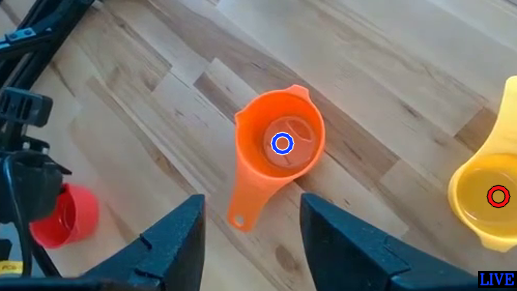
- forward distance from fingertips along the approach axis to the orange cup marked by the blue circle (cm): 24.9
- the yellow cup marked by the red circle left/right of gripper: right
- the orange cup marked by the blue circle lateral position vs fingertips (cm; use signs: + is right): +5.1
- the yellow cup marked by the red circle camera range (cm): 29.0
